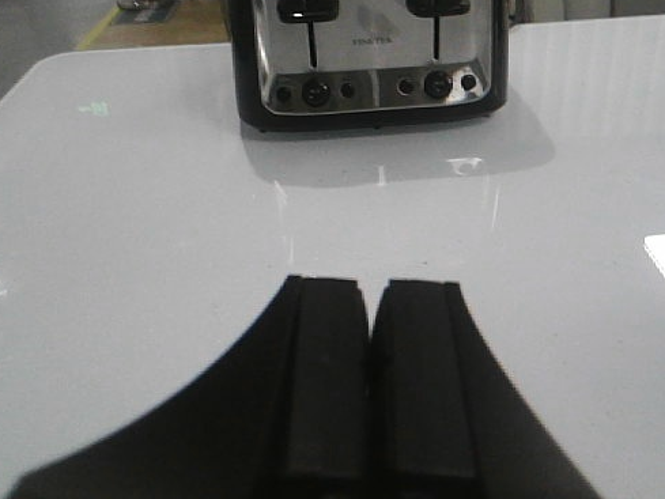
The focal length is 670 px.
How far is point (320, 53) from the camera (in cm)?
61.2
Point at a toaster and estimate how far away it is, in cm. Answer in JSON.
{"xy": [367, 11], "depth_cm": 59.7}
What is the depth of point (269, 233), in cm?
50.7
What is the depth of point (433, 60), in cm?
62.6
